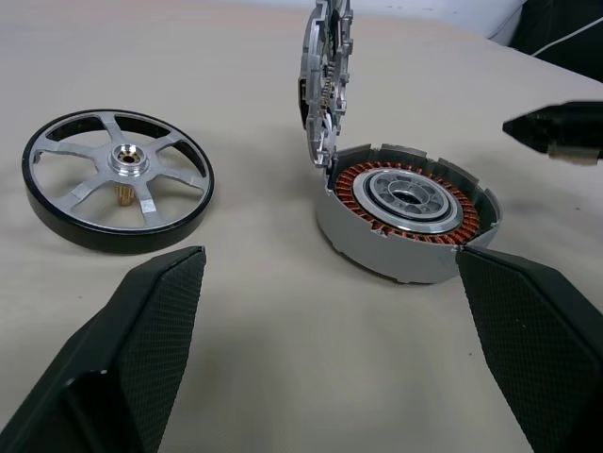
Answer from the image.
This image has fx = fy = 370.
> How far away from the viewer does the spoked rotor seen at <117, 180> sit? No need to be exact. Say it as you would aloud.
Seventeen centimetres
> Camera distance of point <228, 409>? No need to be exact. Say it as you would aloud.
Eleven centimetres
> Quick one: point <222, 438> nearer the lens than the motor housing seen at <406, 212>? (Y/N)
Y
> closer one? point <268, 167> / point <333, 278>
Point <333, 278>
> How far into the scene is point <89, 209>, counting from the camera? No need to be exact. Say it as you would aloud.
Eighteen centimetres
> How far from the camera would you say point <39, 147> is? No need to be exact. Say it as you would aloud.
Sixteen centimetres
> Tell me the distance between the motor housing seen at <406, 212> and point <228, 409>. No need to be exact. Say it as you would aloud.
Twelve centimetres
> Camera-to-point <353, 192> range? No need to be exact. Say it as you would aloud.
Nineteen centimetres
